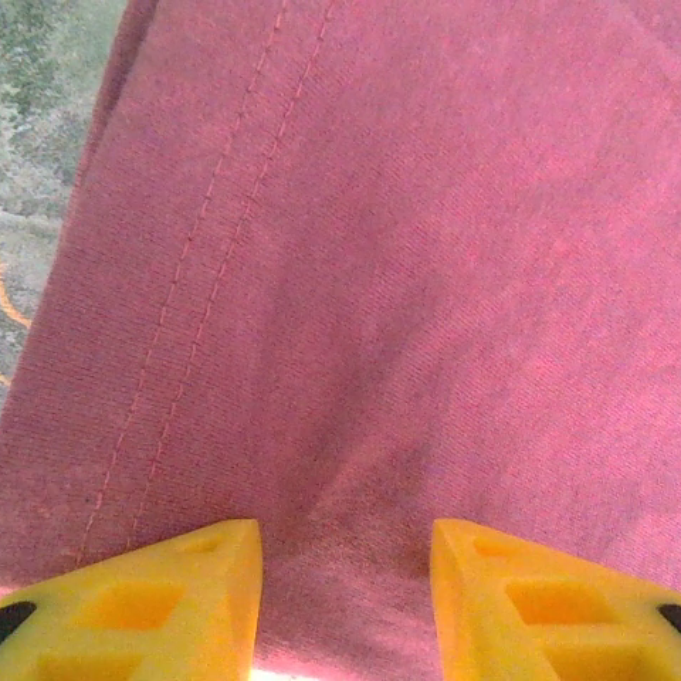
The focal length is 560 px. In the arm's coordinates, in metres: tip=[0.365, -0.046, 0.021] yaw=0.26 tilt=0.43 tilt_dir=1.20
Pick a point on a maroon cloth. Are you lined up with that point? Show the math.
Maroon cloth: pixel (407, 263)
Spot straight below the gripper: (339, 541)
Error right in the image ≈ 0.011 m
Error up in the image ≈ 0.048 m
Image right, in the arm's axes = (cos(yaw), sin(yaw)) = (cos(0.26), sin(0.26)) = (0.966, 0.257)
Image up, in the arm's axes = (-sin(yaw), cos(yaw)) = (-0.257, 0.966)
Move = error right · image right + error up · image up = 0.011 · (0.966, 0.257) + 0.048 · (-0.257, 0.966) = (-0.002, 0.049) m
Target = tip + move = (0.365, -0.046) + (-0.002, 0.049) = (0.363, 0.003) m
Distance to move = √((-0.002)² + 0.049²) = 0.049 m
Lined up (within 0.02 m)? 0.049 ≥ 0.02, so no
